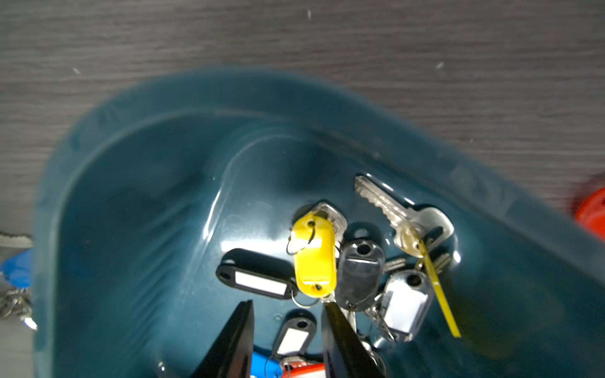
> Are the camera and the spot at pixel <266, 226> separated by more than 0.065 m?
yes
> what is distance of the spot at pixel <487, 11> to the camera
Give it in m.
0.075
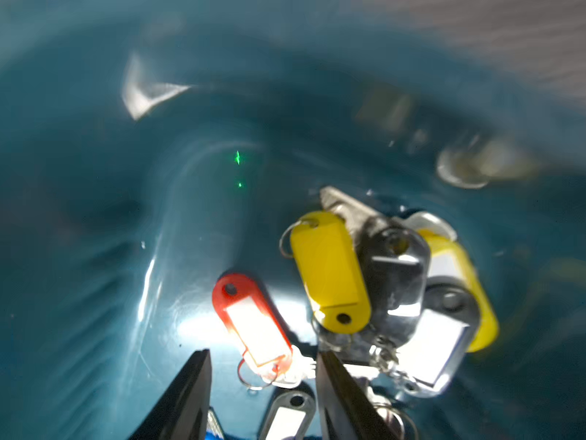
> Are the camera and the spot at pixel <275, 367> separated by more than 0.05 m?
yes
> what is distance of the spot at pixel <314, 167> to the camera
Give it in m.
0.097
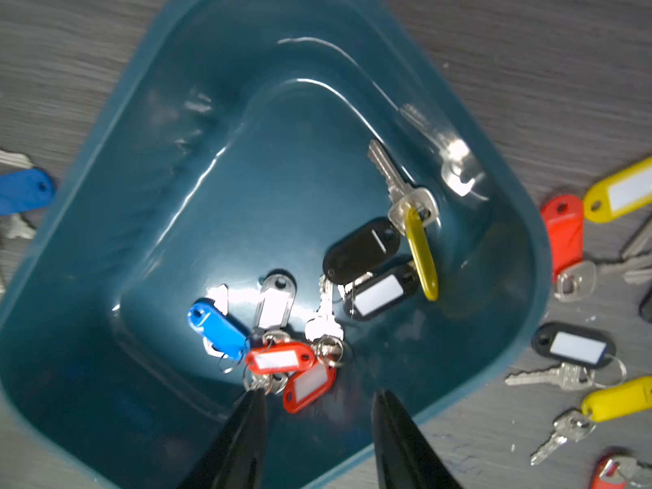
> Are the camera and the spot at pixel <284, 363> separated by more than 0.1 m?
yes
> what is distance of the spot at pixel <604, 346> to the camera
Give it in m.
0.165
